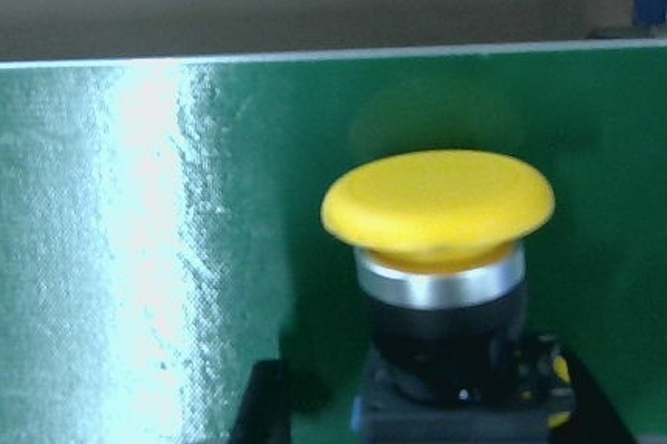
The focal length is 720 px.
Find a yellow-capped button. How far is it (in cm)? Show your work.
Position in the image: (435, 211)
Opposite edges: (322, 211), (551, 211)
Apparent span = 551 − 322 = 229 px
Actual span ≈ 3.9 cm
Distance = focal length × actual span ÷ apparent span = 720 × 3.9 ÷ 229 = 12.3 cm
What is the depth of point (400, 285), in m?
0.119
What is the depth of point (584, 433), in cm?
12.9
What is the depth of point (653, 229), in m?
0.143
